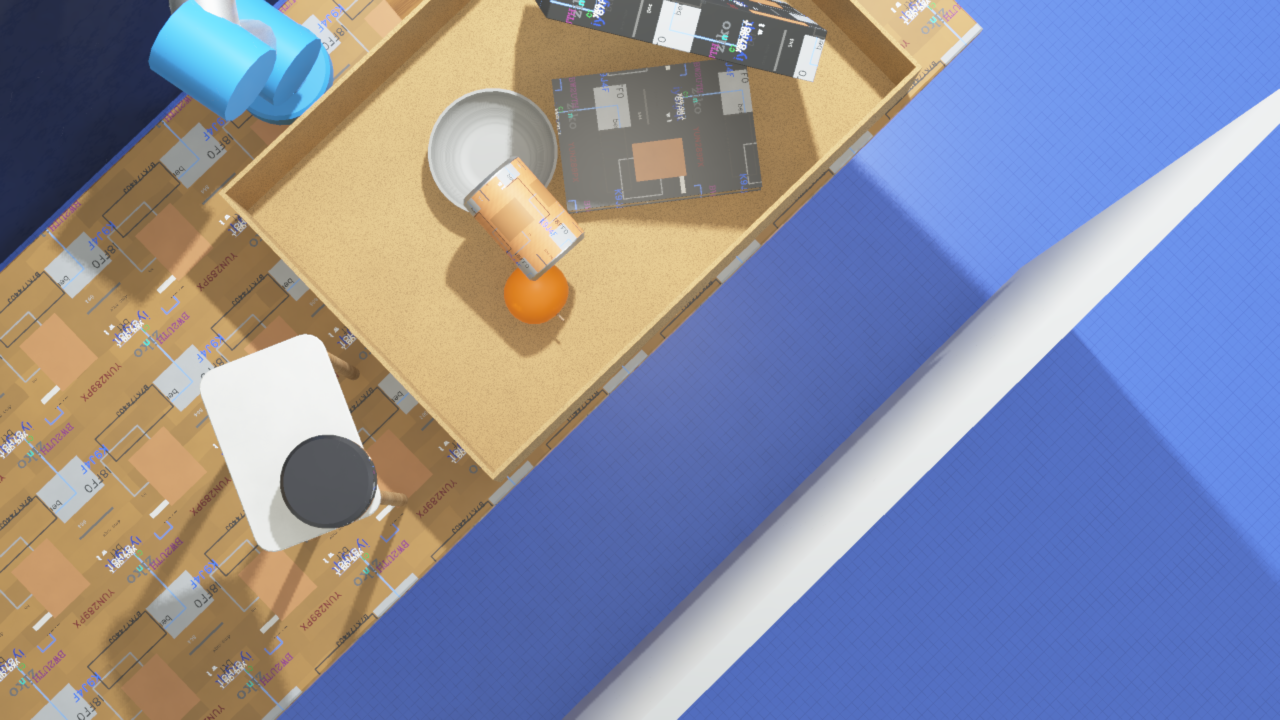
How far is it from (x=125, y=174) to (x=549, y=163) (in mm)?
454

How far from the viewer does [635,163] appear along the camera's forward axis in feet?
7.169

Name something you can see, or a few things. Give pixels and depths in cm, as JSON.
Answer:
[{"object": "book", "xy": [656, 135], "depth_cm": 218.7}]

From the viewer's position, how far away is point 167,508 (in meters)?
2.181

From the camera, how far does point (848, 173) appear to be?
9.743 feet

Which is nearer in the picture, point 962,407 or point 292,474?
point 962,407

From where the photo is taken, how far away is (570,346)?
2192mm

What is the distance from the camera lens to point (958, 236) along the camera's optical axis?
9.718 ft

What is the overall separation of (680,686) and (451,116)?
2.447ft

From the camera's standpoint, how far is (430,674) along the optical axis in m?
2.912

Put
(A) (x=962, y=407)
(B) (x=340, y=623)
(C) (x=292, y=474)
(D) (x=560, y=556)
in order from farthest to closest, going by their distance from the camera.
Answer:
1. (D) (x=560, y=556)
2. (B) (x=340, y=623)
3. (C) (x=292, y=474)
4. (A) (x=962, y=407)

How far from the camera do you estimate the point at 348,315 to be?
2.195m

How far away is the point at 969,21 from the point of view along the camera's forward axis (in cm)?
222.3

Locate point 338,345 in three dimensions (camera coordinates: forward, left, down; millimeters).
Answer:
(2195, 319, -15)

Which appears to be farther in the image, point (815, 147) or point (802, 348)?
point (802, 348)

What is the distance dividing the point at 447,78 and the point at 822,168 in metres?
0.413

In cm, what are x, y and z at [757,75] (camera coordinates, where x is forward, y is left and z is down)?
(221.5, -12.5, -30.4)

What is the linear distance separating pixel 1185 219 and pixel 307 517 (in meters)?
1.575
